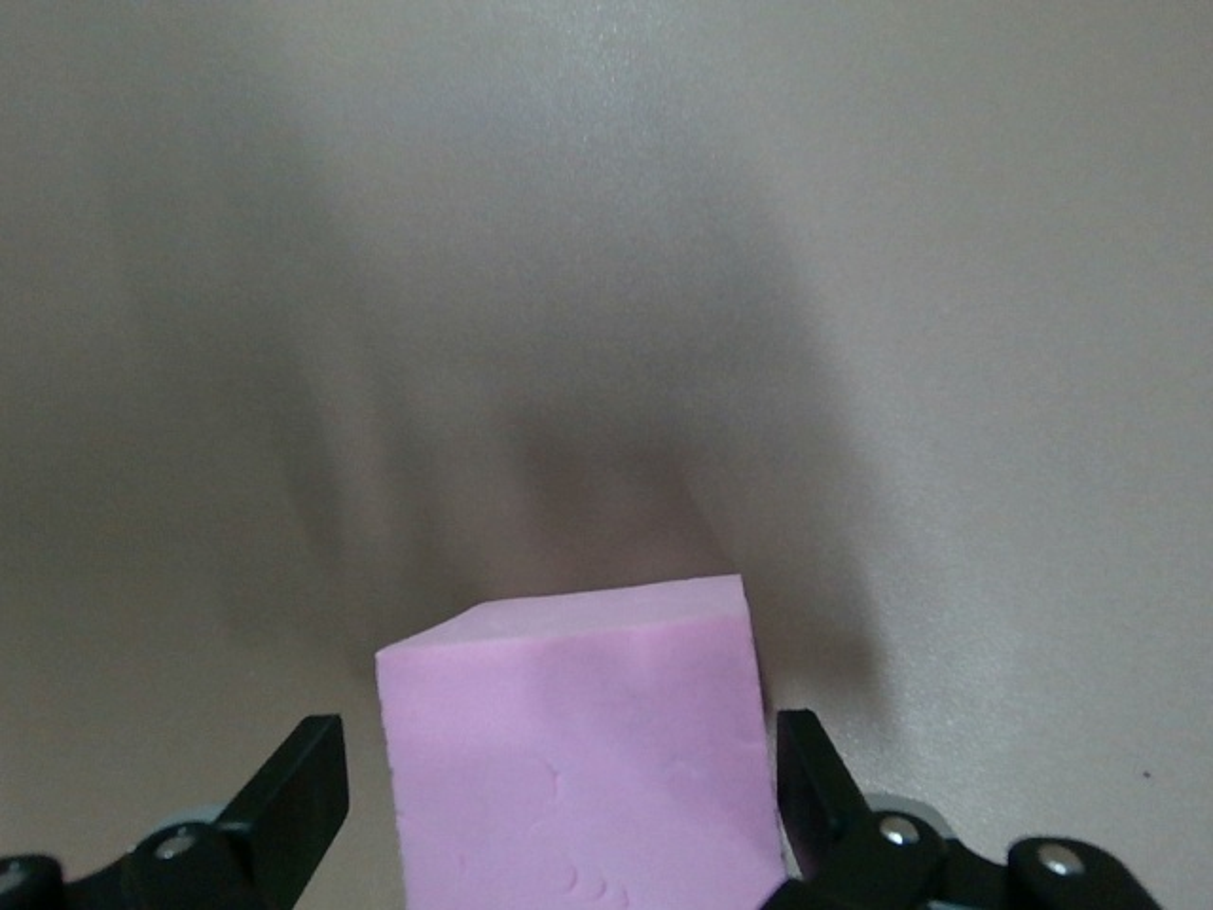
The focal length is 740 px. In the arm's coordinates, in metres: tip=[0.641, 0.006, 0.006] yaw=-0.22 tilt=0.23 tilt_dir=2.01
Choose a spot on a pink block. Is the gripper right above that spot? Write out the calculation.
Pink block: at (579, 734)
Where the gripper would land: (562, 725)
Error right in the picture ≈ 0.014 m
Error up in the picture ≈ 0.014 m
Picture right, in the arm's axes = (cos(yaw), sin(yaw)) = (cos(-0.22), sin(-0.22)) = (0.976, -0.218)
Picture up, in the arm's axes = (-sin(yaw), cos(yaw)) = (0.218, 0.976)
Move = error right × picture right + error up × picture up = 0.014 × (0.976, -0.218) + 0.014 × (0.218, 0.976) = (0.017, 0.011) m
New position = tip + move = (0.641, 0.006) + (0.017, 0.011) = (0.658, 0.017) m
Distance to move = √(0.017² + 0.011²) = 0.02025 m
Lined up (within 0.02 m)? 0.02025 ≥ 0.02, so no
